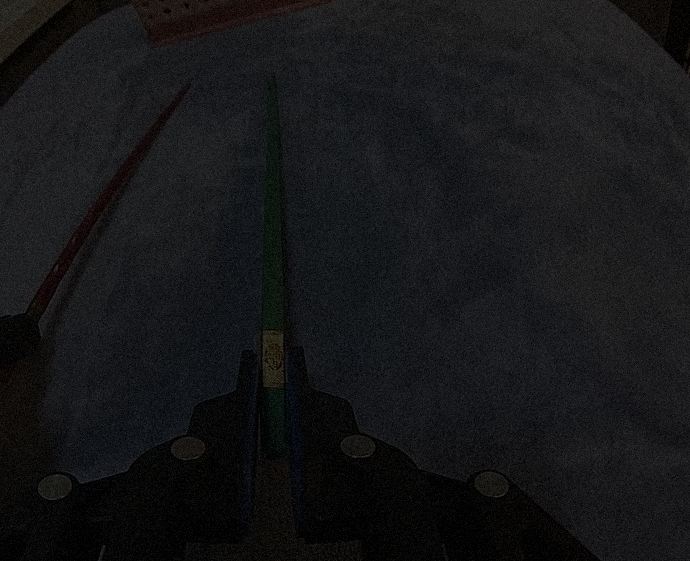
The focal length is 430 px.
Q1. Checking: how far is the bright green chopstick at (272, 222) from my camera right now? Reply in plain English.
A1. The depth is 16.3 cm.

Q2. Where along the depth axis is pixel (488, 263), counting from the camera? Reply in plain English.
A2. Roughly 15.6 cm.

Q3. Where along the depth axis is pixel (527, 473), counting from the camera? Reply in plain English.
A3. The depth is 11.4 cm.

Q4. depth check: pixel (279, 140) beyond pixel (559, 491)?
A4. Yes

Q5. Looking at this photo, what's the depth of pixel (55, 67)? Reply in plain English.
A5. The camera is 39.6 cm from pixel (55, 67).

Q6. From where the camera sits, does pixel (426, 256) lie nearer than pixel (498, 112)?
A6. Yes

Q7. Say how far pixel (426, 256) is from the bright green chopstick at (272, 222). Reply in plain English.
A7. That's roughly 6.0 cm.

